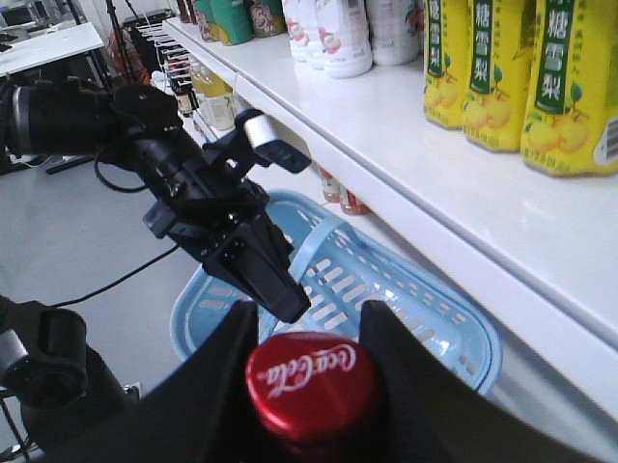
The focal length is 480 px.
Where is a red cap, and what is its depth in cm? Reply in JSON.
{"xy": [312, 381], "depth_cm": 9.4}
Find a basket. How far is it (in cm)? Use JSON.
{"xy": [342, 267], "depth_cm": 56.5}
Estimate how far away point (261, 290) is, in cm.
34.3
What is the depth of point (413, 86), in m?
0.589
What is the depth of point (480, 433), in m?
0.065
